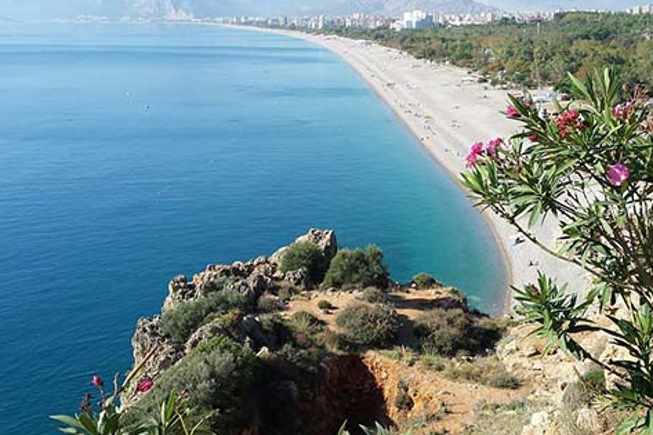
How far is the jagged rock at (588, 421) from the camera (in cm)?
791.4
